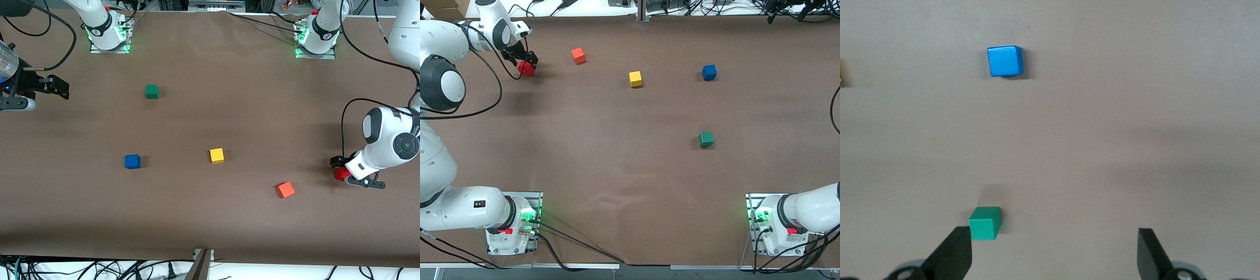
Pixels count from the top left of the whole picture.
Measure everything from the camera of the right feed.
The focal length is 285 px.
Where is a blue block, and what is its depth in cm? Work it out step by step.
Pixel: (1005, 61)
Edges: (989, 63), (1023, 59)
Apparent size = √((1023 - 989)² + (63 - 59)²) = 34 px
Real size ≈ 6.0 cm
Distance = focal length · real size / apparent size = 285 · 6.0 / 34 = 50.3 cm
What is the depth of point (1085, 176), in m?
0.591
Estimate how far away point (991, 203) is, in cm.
60.4
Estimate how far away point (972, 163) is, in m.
0.581
